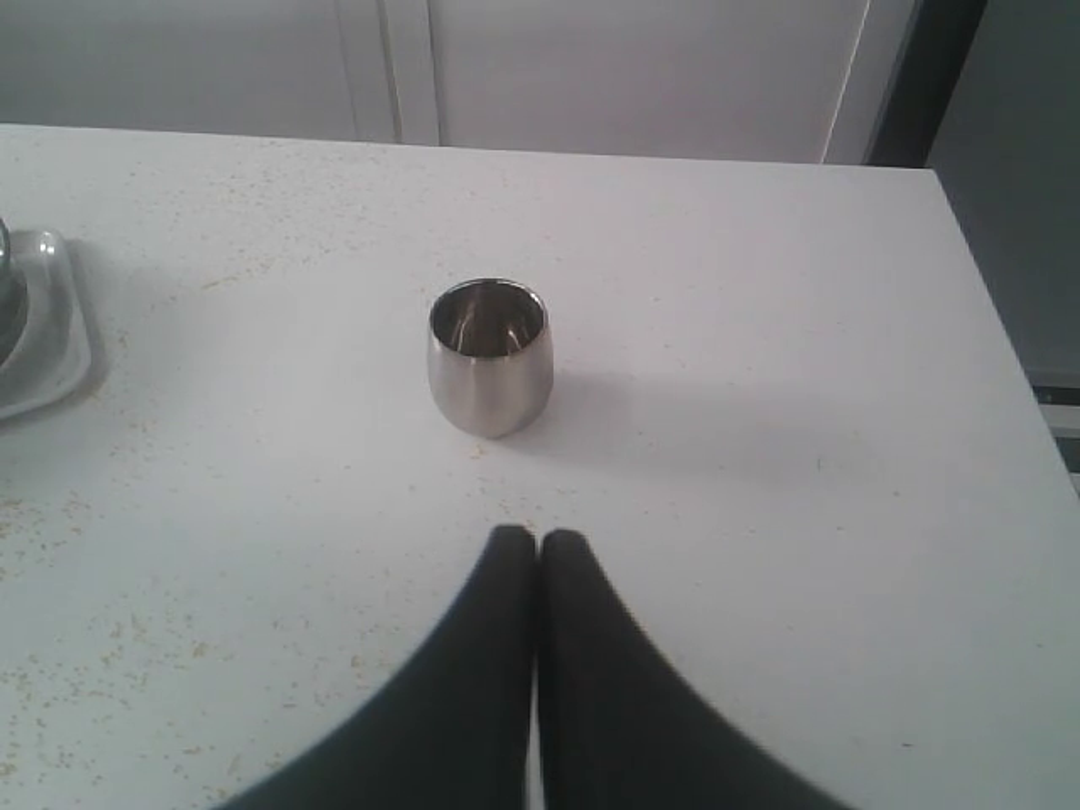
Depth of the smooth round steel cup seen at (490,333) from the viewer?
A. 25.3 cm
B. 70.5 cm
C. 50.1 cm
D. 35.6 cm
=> C.
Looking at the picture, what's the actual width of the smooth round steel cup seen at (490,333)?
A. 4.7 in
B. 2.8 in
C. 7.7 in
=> B.
